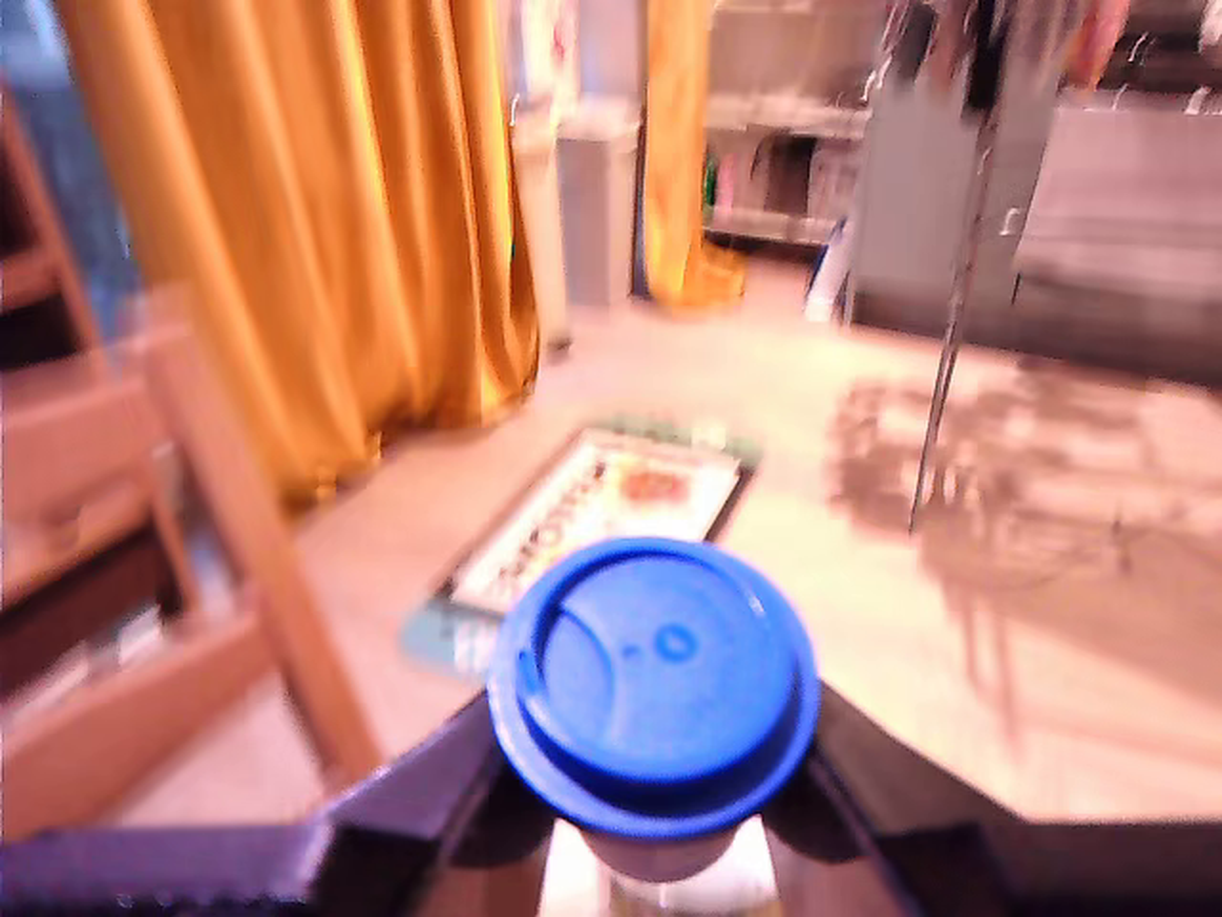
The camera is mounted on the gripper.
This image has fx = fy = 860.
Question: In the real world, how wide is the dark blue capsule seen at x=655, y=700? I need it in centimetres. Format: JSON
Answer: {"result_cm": 3.5}

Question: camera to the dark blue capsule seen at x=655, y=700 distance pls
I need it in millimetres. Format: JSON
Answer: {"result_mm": 93}

